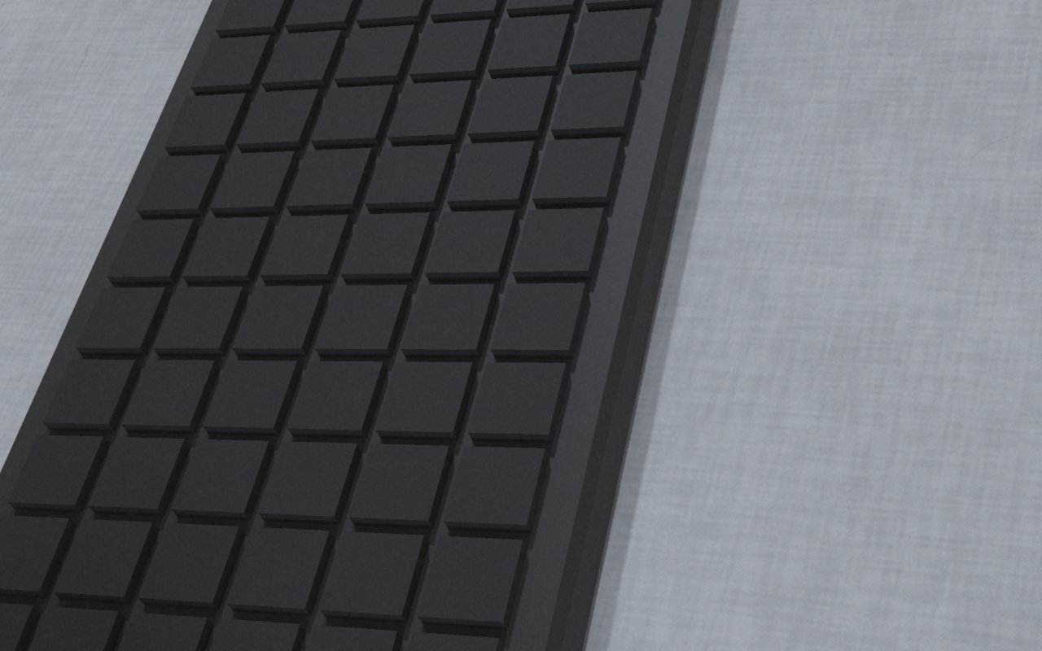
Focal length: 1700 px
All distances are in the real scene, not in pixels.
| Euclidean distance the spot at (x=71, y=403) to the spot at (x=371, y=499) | 0.077 meters. |
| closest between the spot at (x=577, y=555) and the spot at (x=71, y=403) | The spot at (x=577, y=555). |
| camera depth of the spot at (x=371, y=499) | 0.314 meters. |
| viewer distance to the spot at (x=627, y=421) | 0.324 meters. |
